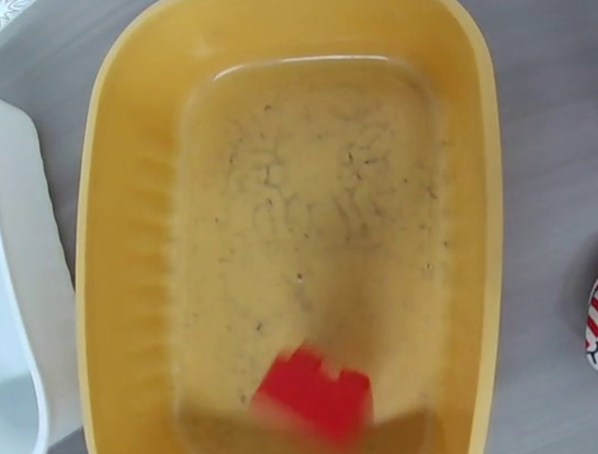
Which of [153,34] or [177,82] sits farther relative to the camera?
[177,82]

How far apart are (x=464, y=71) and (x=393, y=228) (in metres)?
0.079

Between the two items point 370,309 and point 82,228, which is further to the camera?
point 370,309

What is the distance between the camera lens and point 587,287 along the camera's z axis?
0.184 metres

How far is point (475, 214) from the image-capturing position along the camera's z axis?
0.504 ft

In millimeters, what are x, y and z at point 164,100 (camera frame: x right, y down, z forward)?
(-68, -64, 219)

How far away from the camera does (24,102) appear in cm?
28.1

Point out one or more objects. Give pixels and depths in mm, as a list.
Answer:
- yellow tub [126,256]: 202 mm

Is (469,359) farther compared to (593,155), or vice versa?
(593,155)

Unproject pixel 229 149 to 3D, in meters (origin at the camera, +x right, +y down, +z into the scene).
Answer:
(-0.035, -0.039, 0.230)

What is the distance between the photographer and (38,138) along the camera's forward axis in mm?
272

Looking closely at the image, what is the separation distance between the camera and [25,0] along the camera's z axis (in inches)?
12.03

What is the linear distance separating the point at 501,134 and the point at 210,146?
0.144 metres

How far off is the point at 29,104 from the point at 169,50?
6.09 inches

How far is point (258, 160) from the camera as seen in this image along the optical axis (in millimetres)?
225

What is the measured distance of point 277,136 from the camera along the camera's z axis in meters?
0.223

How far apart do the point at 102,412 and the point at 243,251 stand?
0.102 meters

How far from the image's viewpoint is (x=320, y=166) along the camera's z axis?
0.217 m
